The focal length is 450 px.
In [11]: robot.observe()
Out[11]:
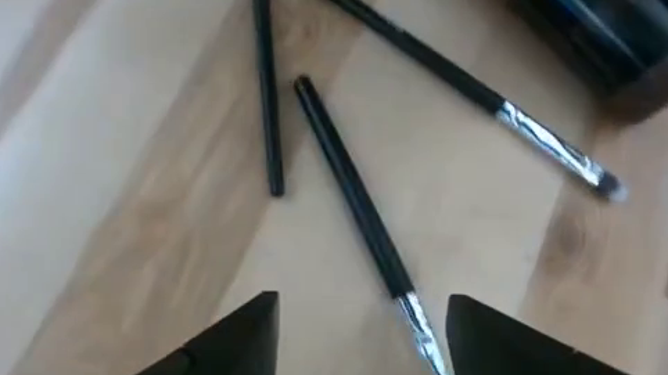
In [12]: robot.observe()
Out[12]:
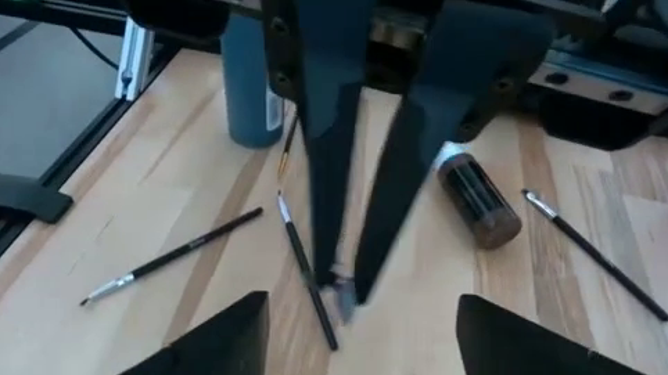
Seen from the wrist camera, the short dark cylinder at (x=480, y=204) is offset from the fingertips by 10.5 centimeters to the right.
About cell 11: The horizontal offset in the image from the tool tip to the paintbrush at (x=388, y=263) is 1.1 centimeters to the right.
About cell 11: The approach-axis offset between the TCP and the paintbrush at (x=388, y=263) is 3.5 centimeters.
